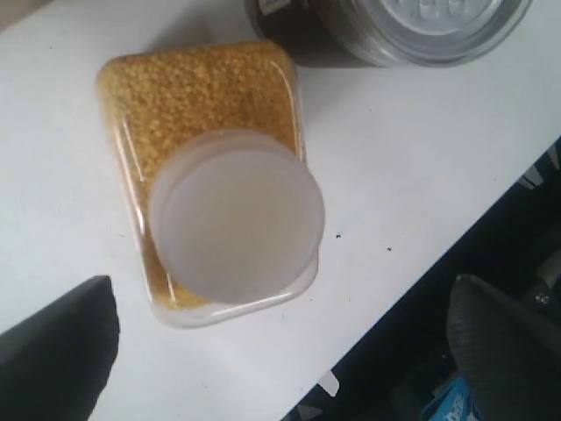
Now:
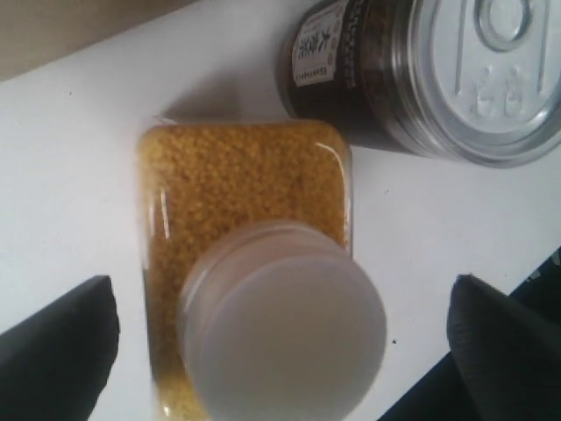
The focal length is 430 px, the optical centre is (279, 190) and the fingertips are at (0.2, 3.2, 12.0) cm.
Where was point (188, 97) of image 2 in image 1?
[163, 35]
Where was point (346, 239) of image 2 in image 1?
[300, 144]
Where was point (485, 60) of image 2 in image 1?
out of view
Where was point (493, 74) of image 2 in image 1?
out of view
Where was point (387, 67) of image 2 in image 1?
out of view
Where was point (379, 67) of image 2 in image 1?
out of view
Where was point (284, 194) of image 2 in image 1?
[235, 108]
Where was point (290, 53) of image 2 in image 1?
out of view
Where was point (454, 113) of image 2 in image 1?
[398, 21]
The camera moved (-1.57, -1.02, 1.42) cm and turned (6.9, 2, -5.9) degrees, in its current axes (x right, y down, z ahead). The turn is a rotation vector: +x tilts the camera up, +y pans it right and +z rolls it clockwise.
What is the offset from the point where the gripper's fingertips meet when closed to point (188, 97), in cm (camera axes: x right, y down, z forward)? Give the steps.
Match in image 1: (163, 35)
Lens distortion: small
Corrected for the turn = (163, 35) rotated by (-6.9, -2, 5.9) degrees = (165, 79)
Disparity in x = 165 - 188 = -23 px
Pixels from centre = 165 - 279 = -114 px
Depth = (focal length * move right - pixels from centre * move ahead) / disparity = (430 * (-1.57) - (-114) * 1.42) / (-23) = (-675.1 - (-161.88)) / (-23) = -513.22 / (-23) = 22.3 cm
Right of the camera = (x - centre x) * depth / focal length = (188 - 279) * 22.3 / 430 = -4.7 cm
Down from the camera = (y - centre y) * depth / focal length = (97 - 190) * 22.3 / 430 = -4.8 cm
From the fingertips = (right, down, depth) - fingertips = (-4.7, -4.8, 22.3) - (0.2, 3.2, 12.0) = (-4.9, -8.0, 10.3) cm
Is that point where the fingertips would close? no
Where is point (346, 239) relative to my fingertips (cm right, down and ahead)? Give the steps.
Match in image 1: (300, 144)
Lens distortion: small
Corrected for the turn = (300, 144) rotated by (-6.9, -2, 5.9) degrees = (287, 198)
Disparity in x = 287 - 346 = -59 px
Pixels from centre = 287 - 279 = 8 px
Depth = (focal length * move right - pixels from centre * move ahead) / disparity = (430 * (-1.57) - 8 * 1.42) / (-59) = (-675.1 - 11.36) / (-59) = -686.46 / (-59) = 11.6 cm
Right of the camera = (x - centre x) * depth / focal length = (346 - 279) * 11.6 / 430 = 1.8 cm
Down from the camera = (y - centre y) * depth / focal length = (239 - 190) * 11.6 / 430 = 1.3 cm
From the fingertips = (right, down, depth) - fingertips = (1.8, 1.3, 11.6) - (0.2, 3.2, 12.0) = (1.6, -1.9, -0.4) cm
Is that point where the fingertips would close? no
